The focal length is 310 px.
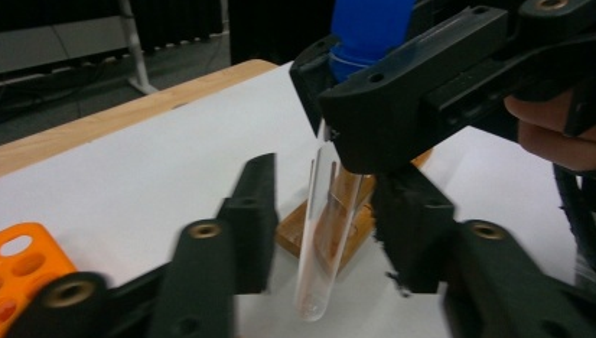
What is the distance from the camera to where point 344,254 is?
0.879 ft

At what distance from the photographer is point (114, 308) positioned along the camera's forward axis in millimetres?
62

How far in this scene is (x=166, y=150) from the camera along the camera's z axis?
1.243 feet

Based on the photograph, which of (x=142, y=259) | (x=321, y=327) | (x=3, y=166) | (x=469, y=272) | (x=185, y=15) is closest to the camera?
(x=469, y=272)

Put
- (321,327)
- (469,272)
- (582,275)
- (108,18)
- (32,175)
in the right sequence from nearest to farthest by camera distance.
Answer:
(469,272) → (321,327) → (582,275) → (32,175) → (108,18)

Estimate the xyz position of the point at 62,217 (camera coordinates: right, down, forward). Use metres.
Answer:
(-0.219, 0.045, 0.289)

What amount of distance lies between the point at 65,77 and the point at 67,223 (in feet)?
6.529

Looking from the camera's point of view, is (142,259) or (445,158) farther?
(445,158)

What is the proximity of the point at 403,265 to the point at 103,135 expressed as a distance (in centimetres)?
45.6

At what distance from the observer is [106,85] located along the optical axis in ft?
5.854

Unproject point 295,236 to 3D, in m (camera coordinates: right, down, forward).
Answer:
(-0.003, 0.059, 0.278)

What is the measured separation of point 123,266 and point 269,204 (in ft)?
0.748

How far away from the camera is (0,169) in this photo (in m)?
0.357

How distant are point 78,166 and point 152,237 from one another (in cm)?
14.3

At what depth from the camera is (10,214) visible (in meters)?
0.285

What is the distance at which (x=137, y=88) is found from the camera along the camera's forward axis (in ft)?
5.847

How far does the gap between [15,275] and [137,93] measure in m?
1.785

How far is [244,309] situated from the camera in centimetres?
23.8

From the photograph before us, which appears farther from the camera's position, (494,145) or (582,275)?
(494,145)

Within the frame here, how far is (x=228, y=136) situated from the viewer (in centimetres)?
41.4

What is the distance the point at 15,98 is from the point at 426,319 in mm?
2095

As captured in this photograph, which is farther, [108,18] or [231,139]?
[108,18]

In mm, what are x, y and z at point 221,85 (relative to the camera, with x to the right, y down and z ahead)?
(-139, -151, 570)
